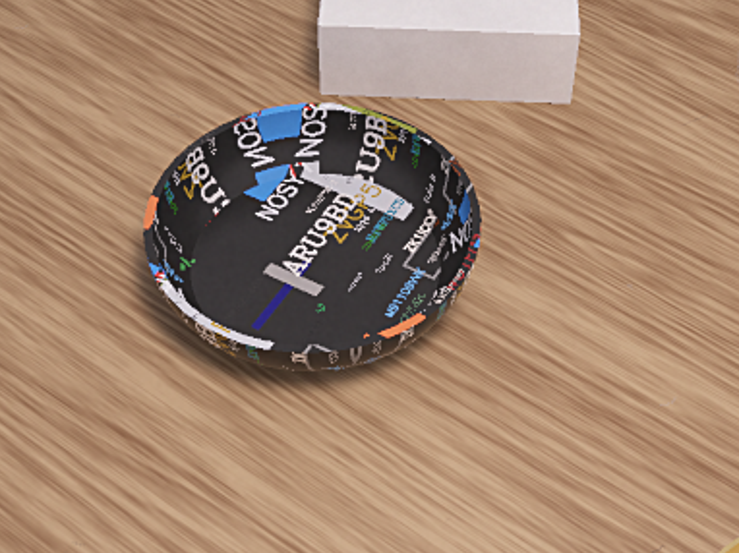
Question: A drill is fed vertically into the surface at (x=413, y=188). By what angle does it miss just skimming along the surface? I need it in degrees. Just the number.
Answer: 37

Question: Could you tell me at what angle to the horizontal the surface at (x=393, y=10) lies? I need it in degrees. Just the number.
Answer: 0

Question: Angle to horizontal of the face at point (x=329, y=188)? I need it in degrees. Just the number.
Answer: 0

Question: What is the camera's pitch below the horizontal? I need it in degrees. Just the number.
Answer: 50

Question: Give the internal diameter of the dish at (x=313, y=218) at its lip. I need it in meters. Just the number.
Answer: 0.127

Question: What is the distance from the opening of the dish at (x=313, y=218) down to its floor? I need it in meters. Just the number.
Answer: 0.027

